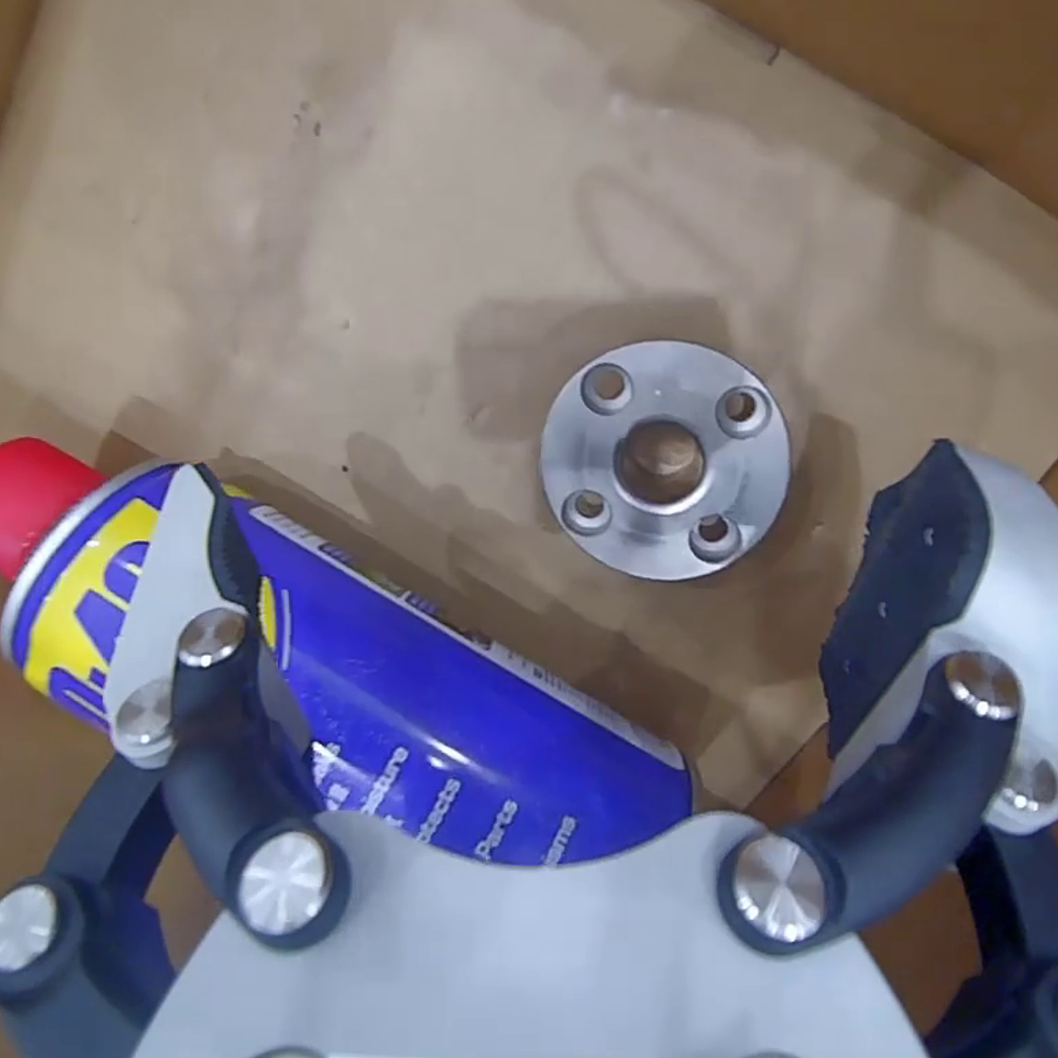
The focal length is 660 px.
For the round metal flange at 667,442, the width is 56 millimetres.
